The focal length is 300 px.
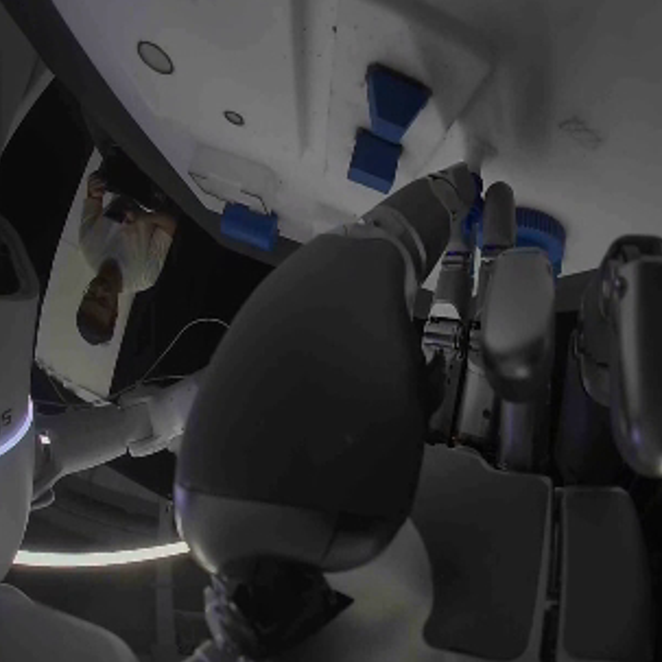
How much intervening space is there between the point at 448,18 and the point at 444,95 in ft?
0.077

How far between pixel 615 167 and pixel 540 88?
5.2 centimetres

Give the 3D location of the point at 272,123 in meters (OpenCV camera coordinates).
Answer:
(-0.035, -0.087, 0.142)

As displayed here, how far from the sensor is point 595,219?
0.374ft

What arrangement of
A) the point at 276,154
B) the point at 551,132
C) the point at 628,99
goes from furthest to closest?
the point at 276,154, the point at 551,132, the point at 628,99

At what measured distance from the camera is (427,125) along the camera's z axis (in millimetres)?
104

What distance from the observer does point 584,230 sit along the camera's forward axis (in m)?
0.127

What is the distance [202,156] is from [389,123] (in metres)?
0.187

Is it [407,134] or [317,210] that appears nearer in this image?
[407,134]

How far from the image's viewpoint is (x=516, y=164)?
111mm

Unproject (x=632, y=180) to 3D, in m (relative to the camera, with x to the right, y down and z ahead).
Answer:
(0.133, -0.050, 0.077)

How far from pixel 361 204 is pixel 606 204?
170 millimetres

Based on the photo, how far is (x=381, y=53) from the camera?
80mm

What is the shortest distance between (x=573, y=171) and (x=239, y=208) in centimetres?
30.0

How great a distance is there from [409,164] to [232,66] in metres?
0.094

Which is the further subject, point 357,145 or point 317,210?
point 317,210

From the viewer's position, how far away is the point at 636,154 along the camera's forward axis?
0.216 ft

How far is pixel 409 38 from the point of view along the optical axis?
2.76 inches

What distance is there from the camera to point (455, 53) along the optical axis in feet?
0.223

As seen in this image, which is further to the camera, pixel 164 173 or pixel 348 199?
pixel 164 173

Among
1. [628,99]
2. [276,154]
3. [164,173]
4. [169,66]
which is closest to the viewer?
[628,99]

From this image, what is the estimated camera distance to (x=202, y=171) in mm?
214

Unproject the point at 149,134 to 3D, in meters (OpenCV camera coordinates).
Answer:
(-0.175, -0.134, 0.224)
